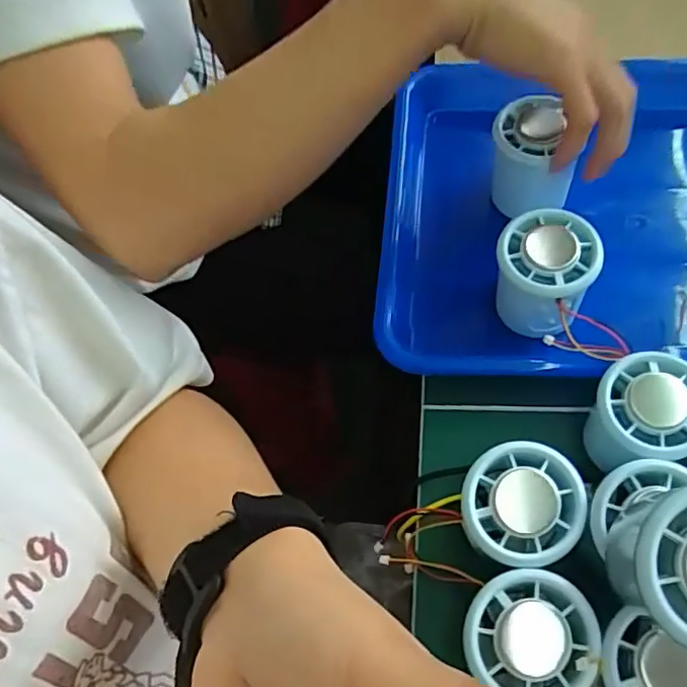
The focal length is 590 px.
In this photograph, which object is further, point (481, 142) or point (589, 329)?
point (481, 142)

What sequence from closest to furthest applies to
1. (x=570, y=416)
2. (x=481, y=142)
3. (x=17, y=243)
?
(x=17, y=243)
(x=570, y=416)
(x=481, y=142)

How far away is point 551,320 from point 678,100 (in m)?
0.22

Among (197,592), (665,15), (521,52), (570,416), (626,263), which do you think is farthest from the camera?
(665,15)

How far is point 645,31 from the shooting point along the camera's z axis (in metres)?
0.67

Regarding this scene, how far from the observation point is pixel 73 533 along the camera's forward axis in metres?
0.25

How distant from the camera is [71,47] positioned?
1.015ft

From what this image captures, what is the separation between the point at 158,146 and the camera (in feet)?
1.06

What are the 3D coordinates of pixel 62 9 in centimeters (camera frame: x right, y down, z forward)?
(-12.1, -14.7, 30.4)

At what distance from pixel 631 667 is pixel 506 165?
283 mm

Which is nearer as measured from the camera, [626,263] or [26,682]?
[26,682]

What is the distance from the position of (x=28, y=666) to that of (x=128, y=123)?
0.796ft

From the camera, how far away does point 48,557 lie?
23.5 centimetres

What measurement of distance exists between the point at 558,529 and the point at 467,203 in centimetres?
34.4

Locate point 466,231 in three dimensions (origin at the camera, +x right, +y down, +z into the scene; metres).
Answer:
(0.117, -0.100, 0.540)

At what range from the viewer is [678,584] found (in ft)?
0.58

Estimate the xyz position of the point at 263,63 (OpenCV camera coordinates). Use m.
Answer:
(-0.033, -0.127, 0.294)

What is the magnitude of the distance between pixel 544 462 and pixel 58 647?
0.696ft

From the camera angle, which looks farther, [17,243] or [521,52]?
[521,52]

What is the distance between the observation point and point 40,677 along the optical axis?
0.23m

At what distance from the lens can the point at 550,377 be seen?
0.31 meters

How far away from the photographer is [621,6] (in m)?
0.65

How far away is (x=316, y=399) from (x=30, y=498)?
1.948ft
